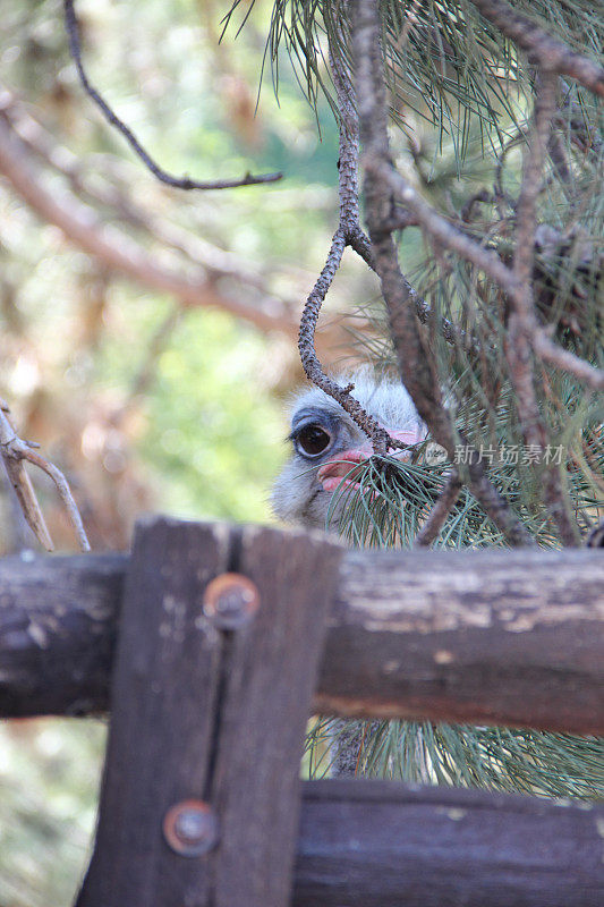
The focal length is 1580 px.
Depth comparison of the ostrich located at column 332, row 474 and the metal screw located at column 230, row 601: the farther is the ostrich.
Depth comparison of the point at column 563, row 202 and the point at column 83, row 678: the farther is the point at column 563, row 202.
Looking through the camera, the point at column 454, row 653 is about 40.9 inches away.
Between the point at column 563, row 202 and the ostrich located at column 332, row 474, the distance is 21.7 inches.
